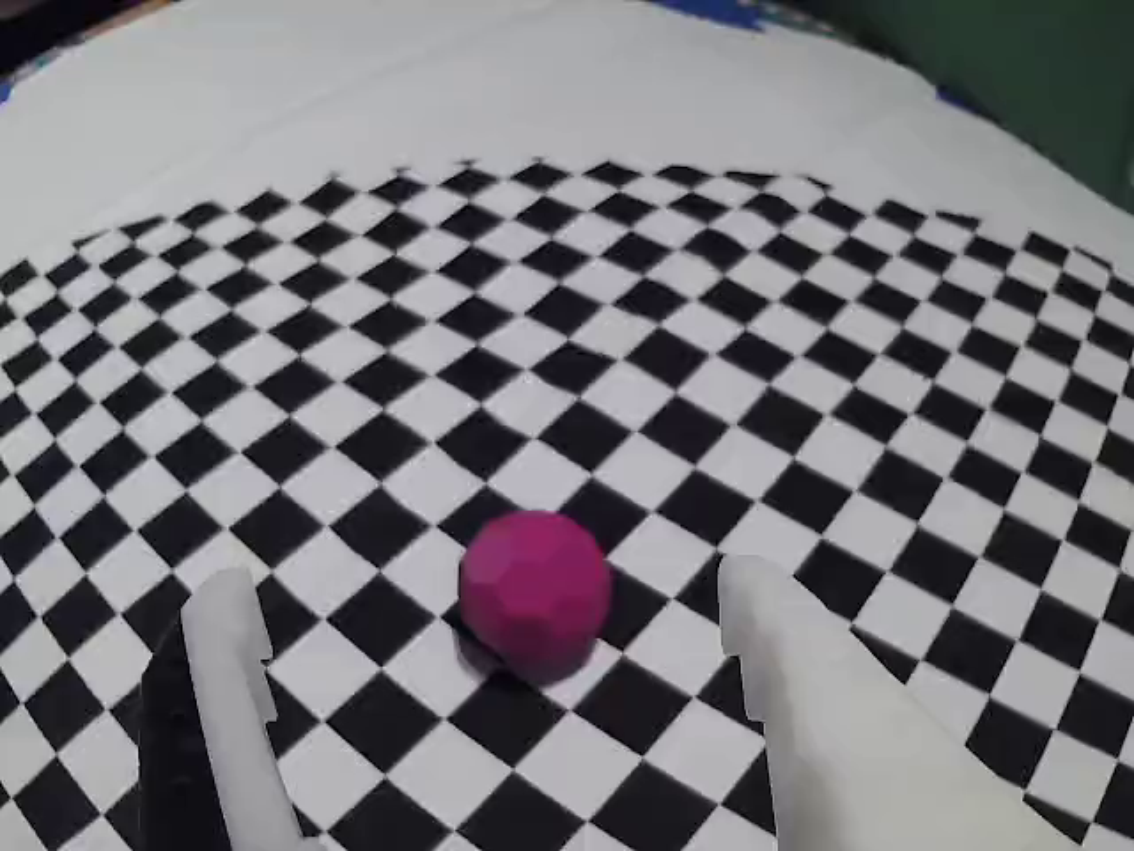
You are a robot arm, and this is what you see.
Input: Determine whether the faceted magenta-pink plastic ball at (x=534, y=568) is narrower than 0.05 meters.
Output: Yep
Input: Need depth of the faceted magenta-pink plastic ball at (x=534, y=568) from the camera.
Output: Approx. 0.199 meters
